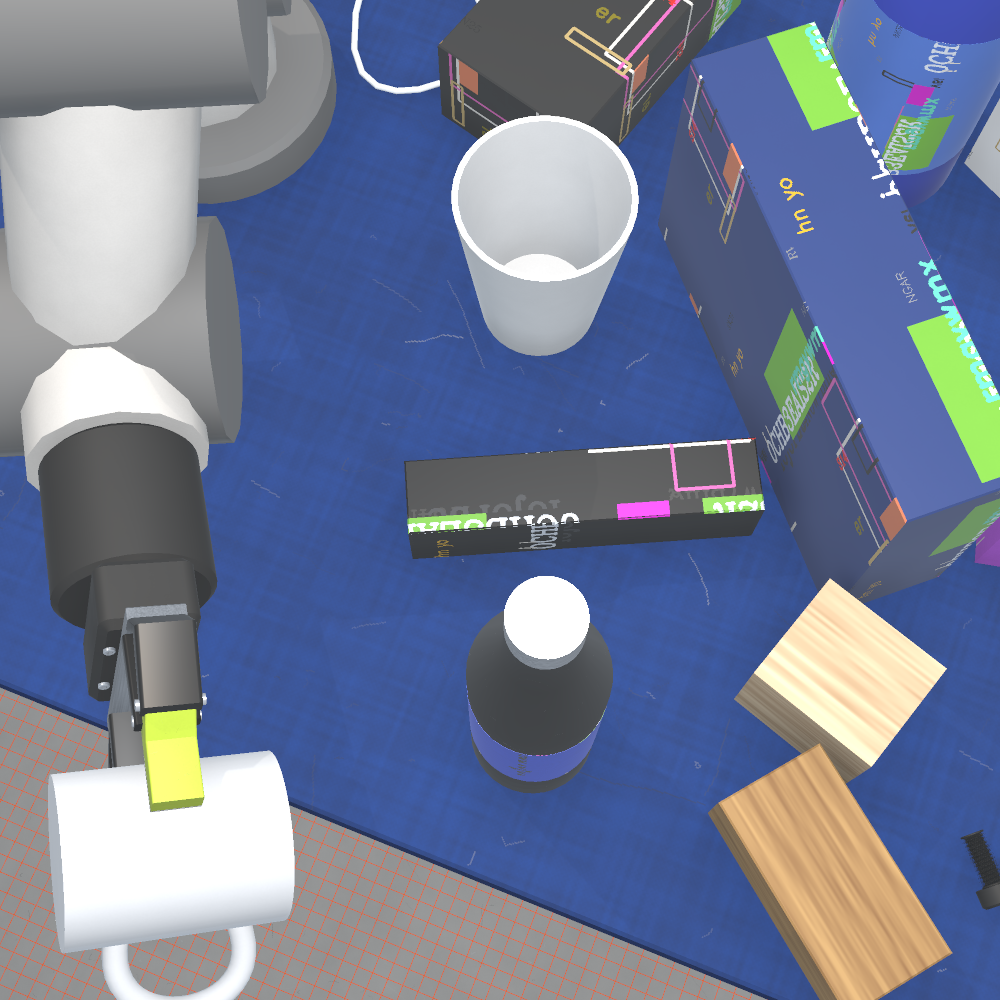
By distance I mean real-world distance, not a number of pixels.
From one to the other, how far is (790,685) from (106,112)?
0.38 m

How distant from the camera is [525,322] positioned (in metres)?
0.77

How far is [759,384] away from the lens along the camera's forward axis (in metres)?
0.76

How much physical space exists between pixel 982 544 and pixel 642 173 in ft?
0.90

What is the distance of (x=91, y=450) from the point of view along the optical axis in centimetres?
66.2

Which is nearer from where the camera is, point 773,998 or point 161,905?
point 161,905

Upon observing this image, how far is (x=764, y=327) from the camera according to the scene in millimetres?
726

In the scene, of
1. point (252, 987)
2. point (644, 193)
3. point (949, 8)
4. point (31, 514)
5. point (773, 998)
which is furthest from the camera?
point (252, 987)

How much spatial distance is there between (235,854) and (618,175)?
363 millimetres

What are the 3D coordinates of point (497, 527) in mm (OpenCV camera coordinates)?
(-1, 13, 747)

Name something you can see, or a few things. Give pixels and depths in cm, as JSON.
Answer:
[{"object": "cup", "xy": [543, 227], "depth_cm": 81.6}, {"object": "bottle", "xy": [537, 687], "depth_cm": 58.0}]

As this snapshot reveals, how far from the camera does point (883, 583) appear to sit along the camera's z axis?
2.448 ft

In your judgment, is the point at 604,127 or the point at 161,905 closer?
the point at 161,905

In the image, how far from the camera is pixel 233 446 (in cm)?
80.7

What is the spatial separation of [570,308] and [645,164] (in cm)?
14.8

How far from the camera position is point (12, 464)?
803 millimetres

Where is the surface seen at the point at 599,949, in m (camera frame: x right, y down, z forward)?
(0.090, 0.405, 1.392)

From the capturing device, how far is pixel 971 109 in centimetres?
76.6
